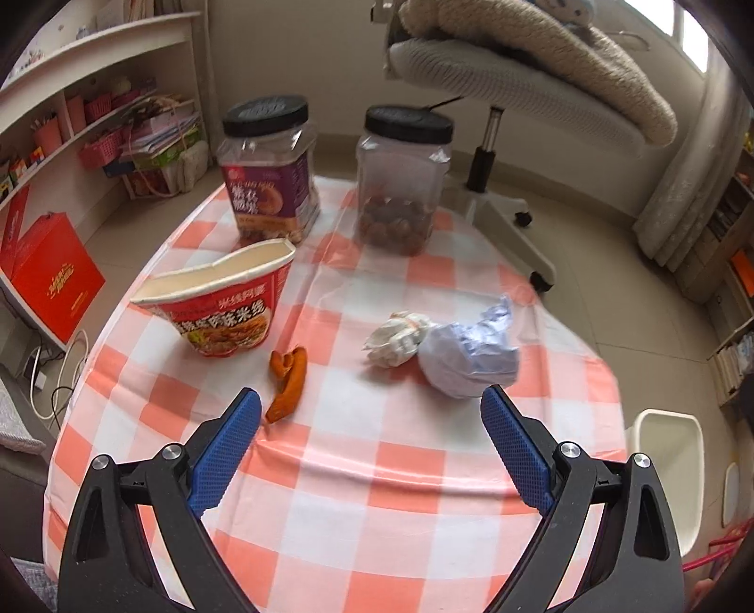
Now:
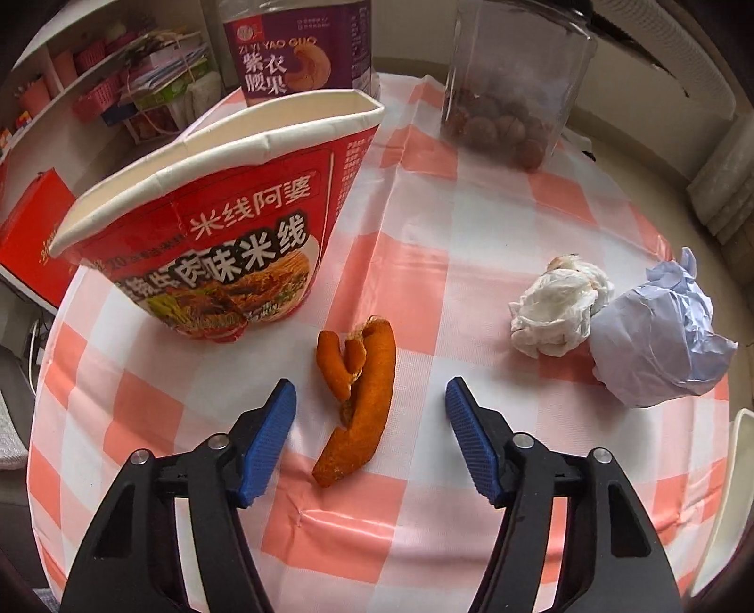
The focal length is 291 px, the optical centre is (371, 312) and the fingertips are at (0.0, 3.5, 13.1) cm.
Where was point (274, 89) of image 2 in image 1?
[251, 210]
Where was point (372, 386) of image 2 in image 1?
[294, 374]
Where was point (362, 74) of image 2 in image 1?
[302, 202]
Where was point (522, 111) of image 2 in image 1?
[408, 214]
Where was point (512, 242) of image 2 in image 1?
[383, 305]
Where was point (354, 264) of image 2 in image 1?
[291, 318]
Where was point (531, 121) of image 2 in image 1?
[414, 221]
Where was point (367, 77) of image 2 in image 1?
[306, 201]
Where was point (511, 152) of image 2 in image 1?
[401, 243]
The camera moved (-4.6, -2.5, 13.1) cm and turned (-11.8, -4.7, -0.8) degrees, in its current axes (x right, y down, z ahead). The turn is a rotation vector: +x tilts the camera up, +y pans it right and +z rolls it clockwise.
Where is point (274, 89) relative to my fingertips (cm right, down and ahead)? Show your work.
In image 1: (251, 210)
Lens distortion: too large to triangulate
Depth ≈ 15.1 cm
Right of the camera ≈ -6.7 cm
Down from the camera ≈ -15.6 cm
Offset = (right, down, depth) − fingertips = (-6.7, -15.6, 15.1) − (0.0, 3.5, 13.1) = (-6.7, -19.1, 2.0) cm
Between the fingers? no
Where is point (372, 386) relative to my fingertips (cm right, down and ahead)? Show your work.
In image 1: (294, 374)
Lens distortion: small
Corrected for the turn = (294, 374) rotated by (11.8, 4.7, 0.8) degrees = (320, 312)
Parallax in y = 312 − 386 = -74 px
Pixels from centre = 312 − 312 = 0 px
Depth = (focal length × move down − pixels from centre × move ahead) / parallax = (291 × (-2.5) − 0 × 13.1) / (-74) = (-727.5 − 0) / (-74) = -727.5 / (-74) = 9.8 cm
Right of the camera = (x − centre x) × depth / focal length = (372 − 371) × 9.8 / 291 = 0.0 cm
Down from the camera = (y − centre y) × depth / focal length = (386 − 312) × 9.8 / 291 = 2.5 cm
Offset = (right, down, depth) − fingertips = (0.0, 2.5, 9.8) − (0.0, 3.5, 13.1) = (0.0, -1.0, -3.3) cm
Between the fingers? maybe
